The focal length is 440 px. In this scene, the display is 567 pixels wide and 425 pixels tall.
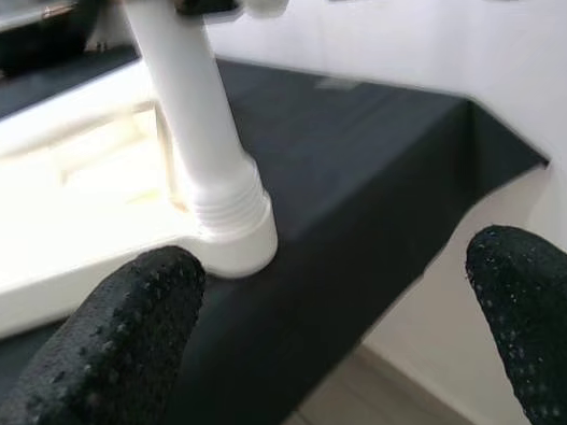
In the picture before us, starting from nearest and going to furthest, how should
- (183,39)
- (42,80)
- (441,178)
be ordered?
(183,39)
(441,178)
(42,80)

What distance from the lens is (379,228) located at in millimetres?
379

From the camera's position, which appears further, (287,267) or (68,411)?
(287,267)

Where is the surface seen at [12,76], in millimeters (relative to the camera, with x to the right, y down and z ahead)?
(-592, -297, 992)

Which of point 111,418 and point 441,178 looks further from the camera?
point 441,178

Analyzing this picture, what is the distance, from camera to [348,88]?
55.7 cm

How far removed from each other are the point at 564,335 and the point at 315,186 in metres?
0.310

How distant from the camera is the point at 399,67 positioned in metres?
0.517

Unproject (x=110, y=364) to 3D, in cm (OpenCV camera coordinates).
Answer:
(-2.5, 2.2, 6.3)

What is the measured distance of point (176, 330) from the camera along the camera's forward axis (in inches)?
3.34

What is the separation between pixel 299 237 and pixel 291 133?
7.19 inches

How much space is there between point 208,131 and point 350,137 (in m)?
0.207

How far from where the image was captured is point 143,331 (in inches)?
2.81

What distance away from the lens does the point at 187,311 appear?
9.2cm

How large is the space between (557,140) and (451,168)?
103mm

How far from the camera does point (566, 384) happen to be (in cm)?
6.6

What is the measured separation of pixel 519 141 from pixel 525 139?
0.011 meters

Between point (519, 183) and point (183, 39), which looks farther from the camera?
point (519, 183)

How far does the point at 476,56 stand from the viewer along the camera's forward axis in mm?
435

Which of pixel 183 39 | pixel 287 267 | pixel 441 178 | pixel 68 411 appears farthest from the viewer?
pixel 441 178

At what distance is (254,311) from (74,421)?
0.247m

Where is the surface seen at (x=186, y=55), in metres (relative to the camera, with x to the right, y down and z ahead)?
(-0.052, -0.085, 0.241)

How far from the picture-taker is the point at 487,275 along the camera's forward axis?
0.296ft
